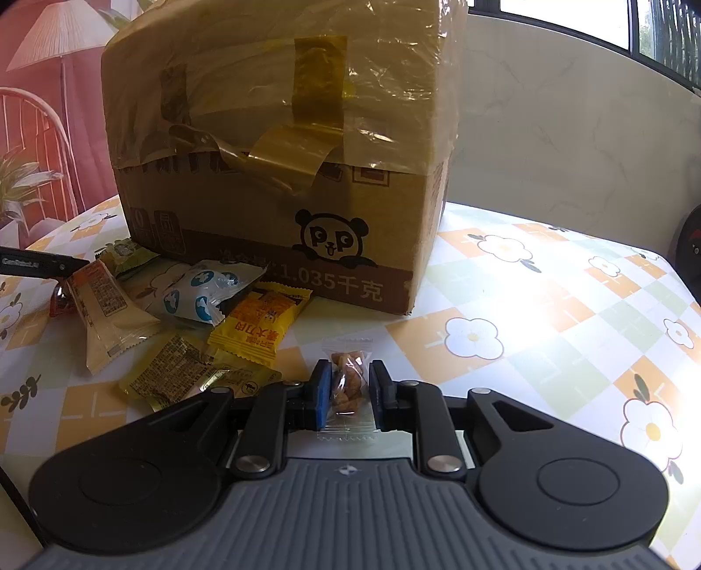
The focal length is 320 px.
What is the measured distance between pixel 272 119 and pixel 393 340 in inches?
5.73

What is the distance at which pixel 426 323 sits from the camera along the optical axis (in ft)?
0.68

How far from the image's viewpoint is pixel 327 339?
0.639ft

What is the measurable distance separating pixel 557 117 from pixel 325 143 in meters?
1.36

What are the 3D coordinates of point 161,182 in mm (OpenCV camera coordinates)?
(-148, -85, 219)

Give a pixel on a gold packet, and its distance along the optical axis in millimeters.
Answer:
[175,373], 161 millimeters

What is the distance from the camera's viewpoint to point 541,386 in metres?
0.16

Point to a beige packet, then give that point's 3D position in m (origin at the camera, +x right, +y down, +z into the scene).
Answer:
[105,316], at (-0.157, 0.017, 0.168)

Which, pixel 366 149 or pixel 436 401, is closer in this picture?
pixel 436 401

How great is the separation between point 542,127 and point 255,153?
137.8cm

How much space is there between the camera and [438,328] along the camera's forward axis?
0.20m

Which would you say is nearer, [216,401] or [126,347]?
[216,401]

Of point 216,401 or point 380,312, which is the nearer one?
point 216,401

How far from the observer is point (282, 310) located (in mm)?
198

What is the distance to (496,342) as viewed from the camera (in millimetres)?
190

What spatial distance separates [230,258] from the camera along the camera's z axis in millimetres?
235

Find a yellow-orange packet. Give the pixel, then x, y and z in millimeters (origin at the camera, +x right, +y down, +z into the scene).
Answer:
(263, 325), at (-50, 21, 188)

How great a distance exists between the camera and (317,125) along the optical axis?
15.3cm

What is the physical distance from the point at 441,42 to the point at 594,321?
0.22 meters

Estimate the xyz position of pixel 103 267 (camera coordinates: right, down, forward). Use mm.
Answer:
(-200, -18, 210)

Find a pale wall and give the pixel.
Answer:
[570,132]
